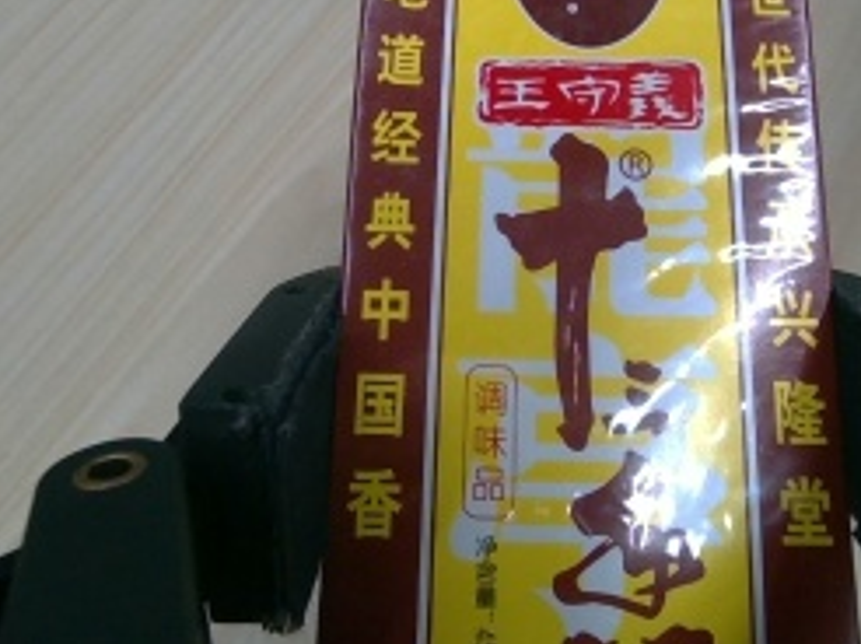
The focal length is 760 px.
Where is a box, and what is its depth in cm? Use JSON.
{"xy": [589, 523], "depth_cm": 7.2}
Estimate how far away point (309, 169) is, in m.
0.204
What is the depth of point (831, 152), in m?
0.193
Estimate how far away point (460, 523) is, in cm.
7.2
